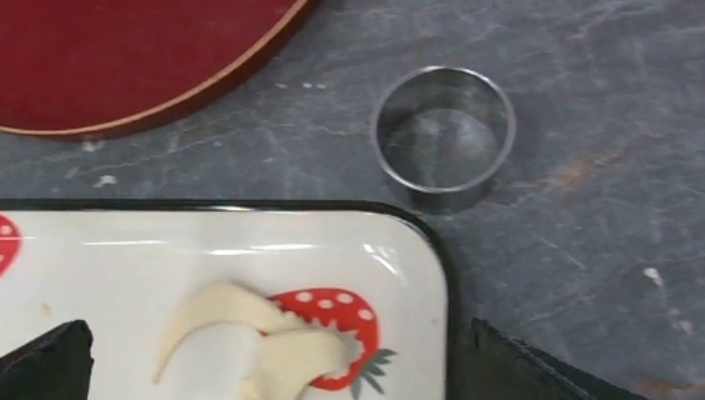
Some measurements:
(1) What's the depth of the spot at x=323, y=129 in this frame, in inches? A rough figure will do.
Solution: 13 inches
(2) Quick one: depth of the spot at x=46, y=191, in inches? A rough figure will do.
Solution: 13 inches
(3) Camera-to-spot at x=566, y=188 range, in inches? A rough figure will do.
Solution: 12 inches
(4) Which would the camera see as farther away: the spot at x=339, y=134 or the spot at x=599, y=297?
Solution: The spot at x=339, y=134
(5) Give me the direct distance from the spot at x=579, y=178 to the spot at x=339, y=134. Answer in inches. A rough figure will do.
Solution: 4 inches
